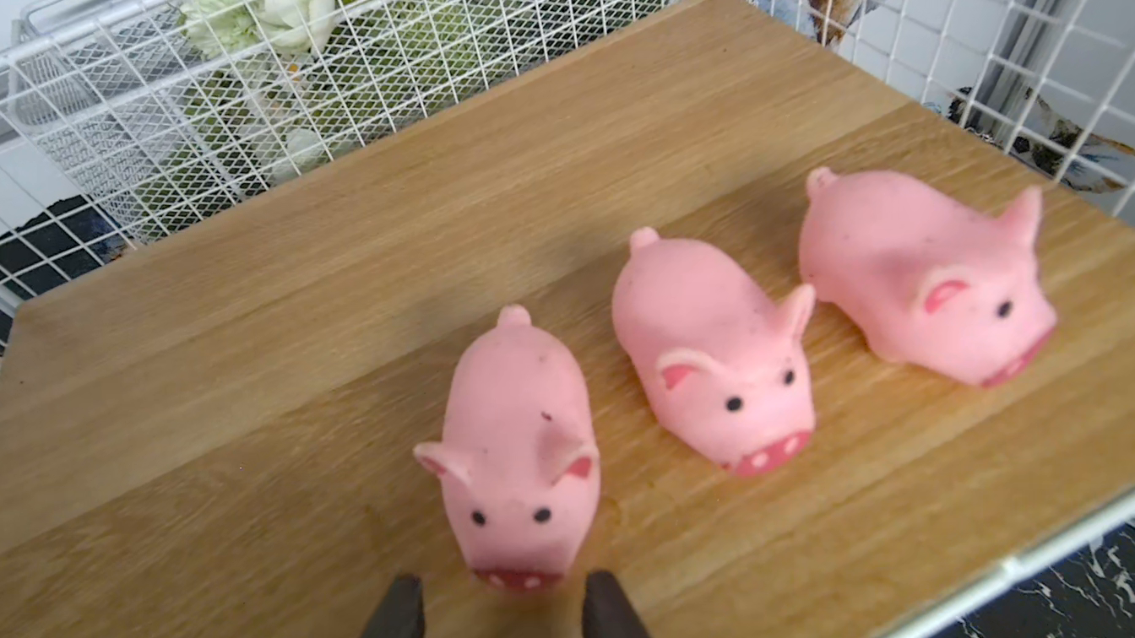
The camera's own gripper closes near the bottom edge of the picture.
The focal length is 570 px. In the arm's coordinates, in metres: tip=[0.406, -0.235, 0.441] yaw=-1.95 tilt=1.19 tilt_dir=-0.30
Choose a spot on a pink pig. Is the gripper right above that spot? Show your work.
Pink pig: at (925, 268)
Where the gripper would land: (523, 625)
Error right in the picture ≈ 0.080 m
Error up in the picture ≈ 0.045 m
Picture right, in the arm's axes = (cos(yaw), sin(yaw)) = (cos(-1.95), sin(-1.95)) = (-0.370, -0.929)
Picture up, in the arm's axes = (-sin(yaw), cos(yaw)) = (0.929, -0.370)
Move = error right × picture right + error up × picture up = 0.080 × (-0.370, -0.929) + 0.045 × (0.929, -0.370) = (0.012, -0.091) m
New position = tip + move = (0.406, -0.235) + (0.012, -0.091) = (0.418, -0.326) m
Distance to move = √(0.012² + (-0.091)²) = 0.092 m
Lined up (within 0.02 m)? 0.092 ≥ 0.02, so no
